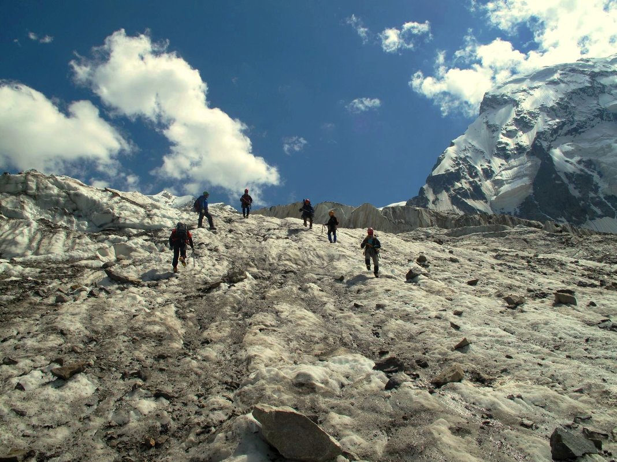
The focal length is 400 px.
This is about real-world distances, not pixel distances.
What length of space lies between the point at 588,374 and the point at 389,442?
4.37 metres

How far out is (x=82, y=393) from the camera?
7.05 meters

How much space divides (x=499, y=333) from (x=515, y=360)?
1.42 meters

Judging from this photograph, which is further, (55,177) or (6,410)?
(55,177)

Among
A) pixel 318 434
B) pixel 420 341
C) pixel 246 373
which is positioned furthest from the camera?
pixel 420 341

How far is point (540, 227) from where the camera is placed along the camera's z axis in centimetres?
4291

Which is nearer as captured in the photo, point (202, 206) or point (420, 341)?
point (420, 341)

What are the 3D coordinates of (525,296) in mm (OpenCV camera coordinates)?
(7289, 2213, 13312)

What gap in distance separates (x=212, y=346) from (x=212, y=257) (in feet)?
24.4

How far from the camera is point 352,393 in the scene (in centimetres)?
706

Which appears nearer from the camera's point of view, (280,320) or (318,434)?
(318,434)

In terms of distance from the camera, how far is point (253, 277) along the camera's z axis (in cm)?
1455

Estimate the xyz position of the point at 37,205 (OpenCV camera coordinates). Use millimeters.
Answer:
(-12894, -1211, 18875)

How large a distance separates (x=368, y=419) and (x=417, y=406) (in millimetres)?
869

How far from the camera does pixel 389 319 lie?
10766 millimetres

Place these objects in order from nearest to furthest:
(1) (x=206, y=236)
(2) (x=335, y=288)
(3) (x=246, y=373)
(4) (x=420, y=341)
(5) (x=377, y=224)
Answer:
1. (3) (x=246, y=373)
2. (4) (x=420, y=341)
3. (2) (x=335, y=288)
4. (1) (x=206, y=236)
5. (5) (x=377, y=224)

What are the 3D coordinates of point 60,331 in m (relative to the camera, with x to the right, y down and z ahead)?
(-5.64, 2.28, 9.00)

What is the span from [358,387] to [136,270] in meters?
9.75

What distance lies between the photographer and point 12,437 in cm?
582

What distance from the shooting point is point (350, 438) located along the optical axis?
5828 mm

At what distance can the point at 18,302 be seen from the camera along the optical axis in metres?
10.4

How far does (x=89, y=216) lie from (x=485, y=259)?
19.8m

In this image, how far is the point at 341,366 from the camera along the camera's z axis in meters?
7.96
